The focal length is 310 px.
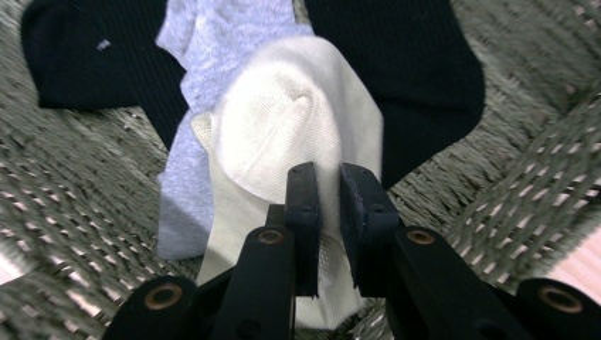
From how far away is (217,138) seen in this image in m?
0.119

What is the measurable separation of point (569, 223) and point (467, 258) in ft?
0.146

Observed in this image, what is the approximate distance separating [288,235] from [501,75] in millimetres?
166

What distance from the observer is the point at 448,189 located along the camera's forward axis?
17.9 cm

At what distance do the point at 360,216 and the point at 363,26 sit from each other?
127 millimetres

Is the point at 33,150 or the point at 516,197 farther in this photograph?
the point at 33,150

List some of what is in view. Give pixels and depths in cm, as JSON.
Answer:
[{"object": "white sock", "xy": [284, 121], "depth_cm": 10.9}, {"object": "grey sock", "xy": [213, 43], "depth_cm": 15.5}]

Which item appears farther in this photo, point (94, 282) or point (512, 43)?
point (512, 43)

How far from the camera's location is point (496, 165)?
6.96 inches

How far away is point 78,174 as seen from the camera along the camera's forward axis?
7.53 inches

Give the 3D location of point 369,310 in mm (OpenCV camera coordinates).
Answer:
(43, 87, 188)

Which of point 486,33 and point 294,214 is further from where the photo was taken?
point 486,33

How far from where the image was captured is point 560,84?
169 millimetres

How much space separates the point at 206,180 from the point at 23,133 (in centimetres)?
13.1

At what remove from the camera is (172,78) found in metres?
0.168

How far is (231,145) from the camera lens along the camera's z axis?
0.385ft

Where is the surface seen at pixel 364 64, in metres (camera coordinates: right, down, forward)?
(0.035, -0.057, 0.166)

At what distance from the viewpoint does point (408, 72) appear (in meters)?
0.165
